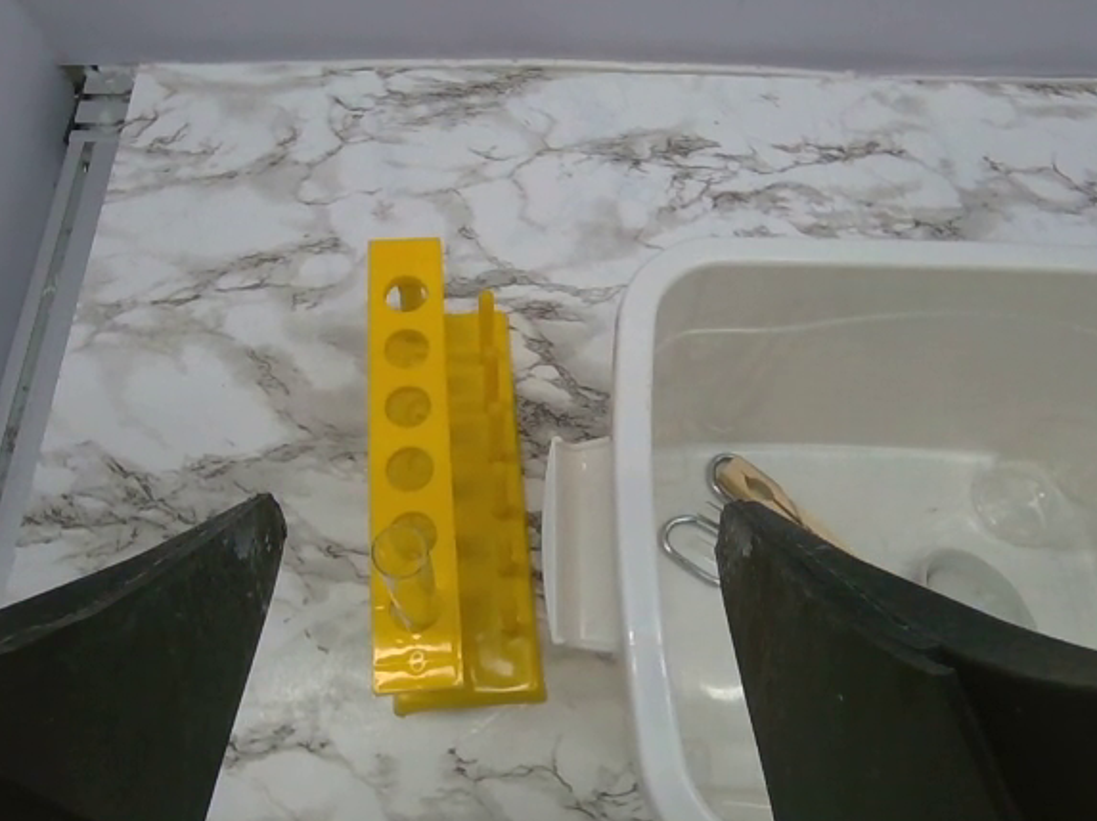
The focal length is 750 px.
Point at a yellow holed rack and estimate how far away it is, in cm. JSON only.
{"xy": [454, 607], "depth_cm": 32.6}
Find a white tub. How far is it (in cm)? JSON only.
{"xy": [870, 370], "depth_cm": 37.4}
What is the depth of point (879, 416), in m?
0.42
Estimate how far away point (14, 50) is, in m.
0.52
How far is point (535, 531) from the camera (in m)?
0.43
